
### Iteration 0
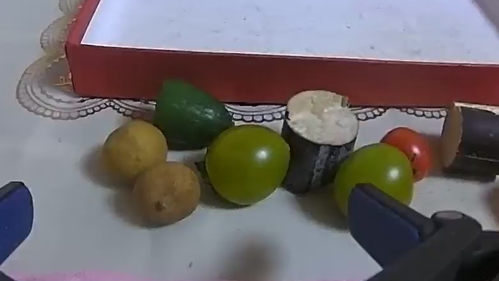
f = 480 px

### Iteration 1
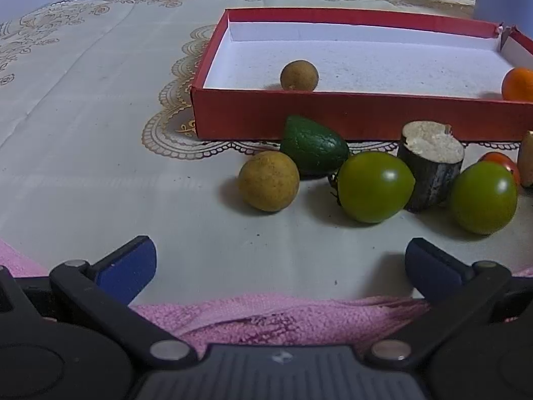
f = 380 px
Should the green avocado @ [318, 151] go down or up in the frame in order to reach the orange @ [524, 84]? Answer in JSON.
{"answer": "up"}
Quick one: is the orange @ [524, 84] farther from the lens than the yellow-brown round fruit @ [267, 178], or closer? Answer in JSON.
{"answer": "farther"}
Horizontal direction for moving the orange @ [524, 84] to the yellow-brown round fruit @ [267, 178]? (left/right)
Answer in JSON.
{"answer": "left"}
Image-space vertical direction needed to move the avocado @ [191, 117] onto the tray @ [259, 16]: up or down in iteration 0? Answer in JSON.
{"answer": "up"}
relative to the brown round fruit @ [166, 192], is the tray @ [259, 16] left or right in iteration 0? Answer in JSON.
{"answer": "right"}
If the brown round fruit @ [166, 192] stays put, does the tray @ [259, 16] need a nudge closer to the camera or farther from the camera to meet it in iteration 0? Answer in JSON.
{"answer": "closer"}
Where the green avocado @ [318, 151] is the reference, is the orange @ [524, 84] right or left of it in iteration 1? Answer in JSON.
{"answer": "right"}
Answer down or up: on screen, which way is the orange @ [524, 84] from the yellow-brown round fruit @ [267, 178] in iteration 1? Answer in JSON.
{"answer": "up"}
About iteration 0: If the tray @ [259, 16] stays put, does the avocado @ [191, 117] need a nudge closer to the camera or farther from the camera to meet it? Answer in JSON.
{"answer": "farther"}
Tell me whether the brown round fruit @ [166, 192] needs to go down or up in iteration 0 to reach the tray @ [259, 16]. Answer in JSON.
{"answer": "up"}
